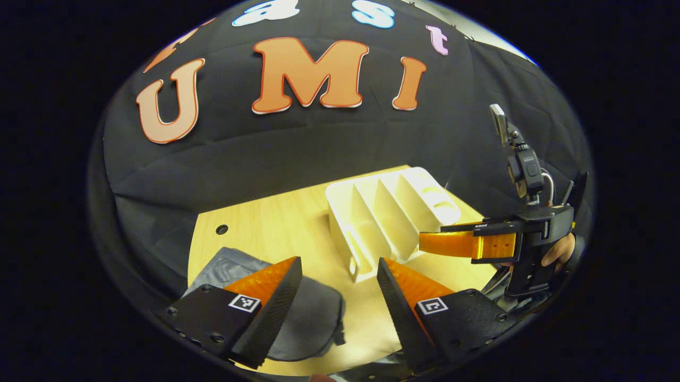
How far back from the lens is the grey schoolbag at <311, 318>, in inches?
11.6 in

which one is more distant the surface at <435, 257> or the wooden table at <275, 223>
the wooden table at <275, 223>

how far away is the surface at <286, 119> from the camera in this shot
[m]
0.505 m

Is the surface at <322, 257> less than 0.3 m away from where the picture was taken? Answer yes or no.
no

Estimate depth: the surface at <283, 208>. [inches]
26.3 in

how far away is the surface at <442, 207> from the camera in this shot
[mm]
428 mm

